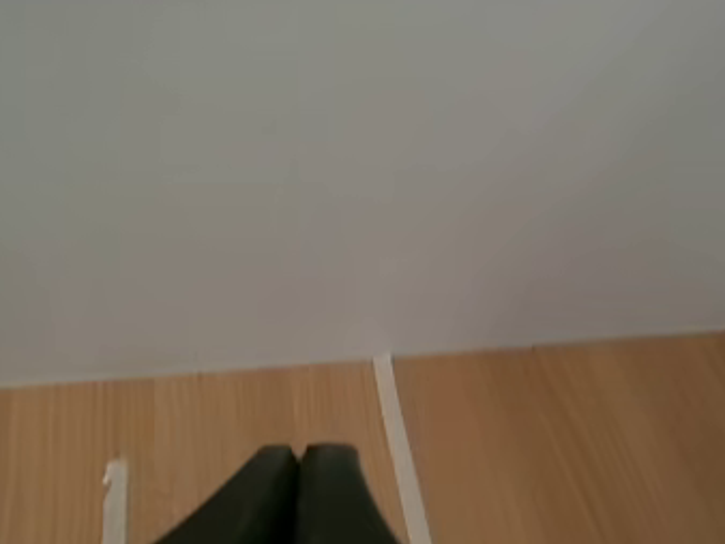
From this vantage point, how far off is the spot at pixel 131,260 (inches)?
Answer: 17.6 in
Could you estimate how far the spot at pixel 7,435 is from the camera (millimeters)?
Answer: 488 mm
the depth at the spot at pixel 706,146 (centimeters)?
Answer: 44.9 cm
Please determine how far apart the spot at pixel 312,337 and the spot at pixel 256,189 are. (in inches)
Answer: 5.2 in
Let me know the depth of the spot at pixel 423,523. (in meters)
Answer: 0.470 m
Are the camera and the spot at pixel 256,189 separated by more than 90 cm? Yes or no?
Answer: no
